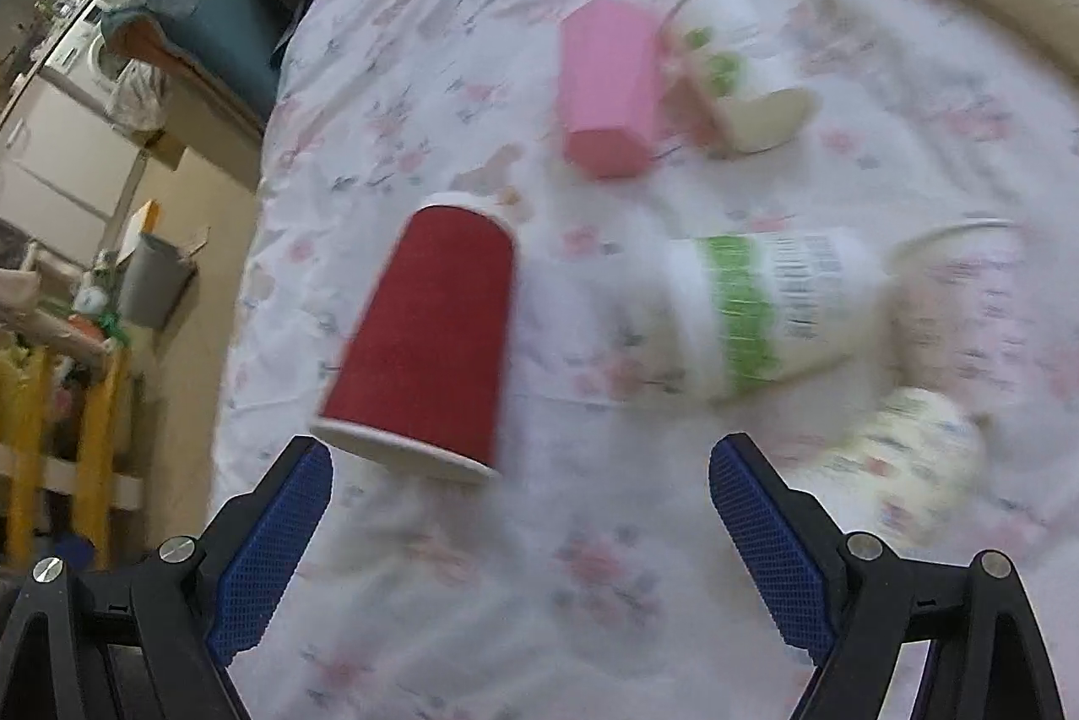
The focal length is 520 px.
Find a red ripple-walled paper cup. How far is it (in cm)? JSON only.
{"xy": [412, 399], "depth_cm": 19.6}
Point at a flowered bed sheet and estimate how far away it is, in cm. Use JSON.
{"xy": [548, 651], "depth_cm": 19.9}
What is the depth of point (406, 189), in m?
0.342
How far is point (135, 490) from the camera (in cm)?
109.8
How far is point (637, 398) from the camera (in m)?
0.236
